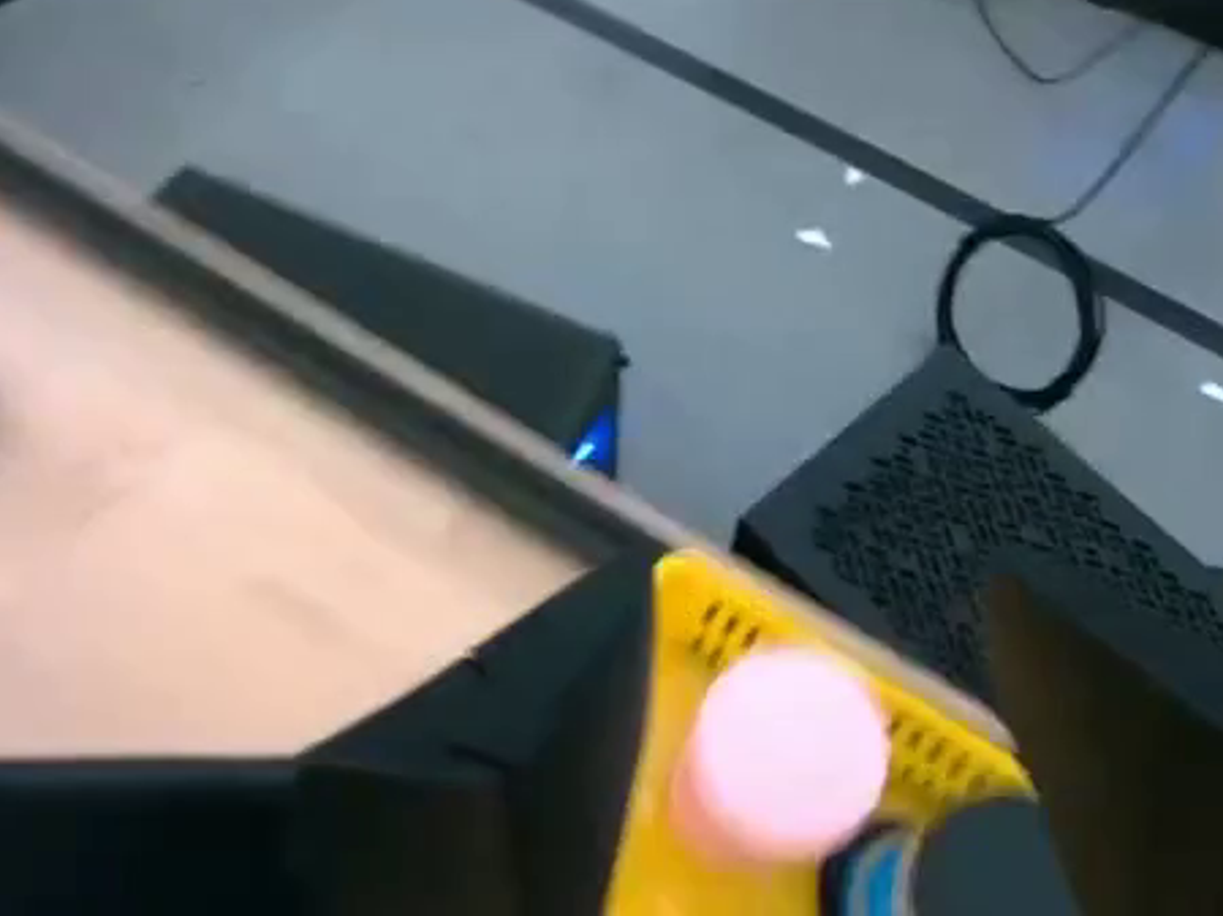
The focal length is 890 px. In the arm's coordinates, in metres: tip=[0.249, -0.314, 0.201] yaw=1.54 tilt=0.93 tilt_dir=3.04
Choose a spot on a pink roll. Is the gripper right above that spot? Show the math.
Pink roll: pixel (789, 746)
Going straight down, the gripper lands at: (739, 759)
Gap right in the picture ≈ 0.011 m
Gap up in the picture ≈ 0.003 m
Picture right, in the arm's axes = (cos(yaw), sin(yaw)) = (cos(1.54), sin(1.54)) = (0.031, 1.000)
Picture up, in the arm's axes = (-sin(yaw), cos(yaw)) = (-1.000, 0.031)
Move = gap right × picture right + gap up × picture up = 0.011 × (0.031, 1.000) + 0.003 × (-1.000, 0.031) = (-0.003, 0.011) m
Goal = tip + move = (0.249, -0.314) + (-0.003, 0.011) = (0.246, -0.303) m
Length of the move = √((-0.003)² + 0.011²) = 0.011 m
Lined up (within 0.02 m)? 0.011 < 0.02, so yes
